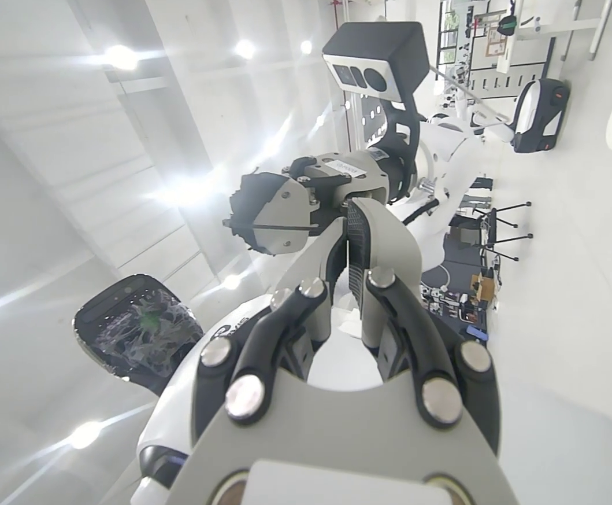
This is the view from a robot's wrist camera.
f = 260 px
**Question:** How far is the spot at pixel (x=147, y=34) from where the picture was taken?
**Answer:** ~151.6 in

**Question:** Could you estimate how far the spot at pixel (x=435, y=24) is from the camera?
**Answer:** ~203.9 in

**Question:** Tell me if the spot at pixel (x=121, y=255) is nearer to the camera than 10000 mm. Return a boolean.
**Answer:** true

